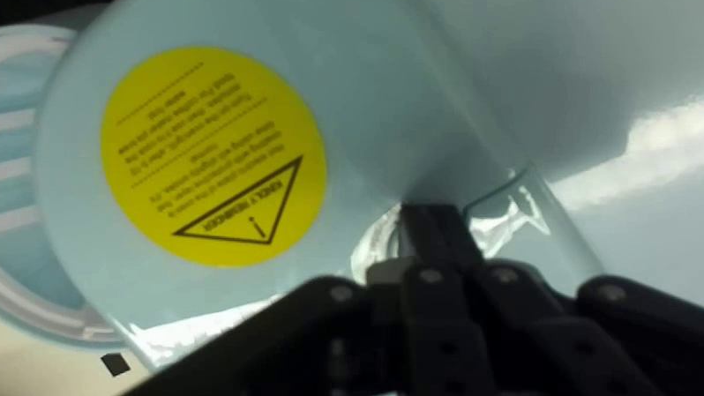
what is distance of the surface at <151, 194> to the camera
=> 18.2 centimetres.
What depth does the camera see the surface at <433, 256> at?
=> 14.1 centimetres.
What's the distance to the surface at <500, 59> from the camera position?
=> 16.0 centimetres.
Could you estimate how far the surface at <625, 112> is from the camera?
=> 16.3 centimetres.
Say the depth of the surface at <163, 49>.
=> 16.3 centimetres.
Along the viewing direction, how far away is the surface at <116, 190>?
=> 18.3 centimetres.
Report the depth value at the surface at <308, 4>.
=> 15.5 centimetres.
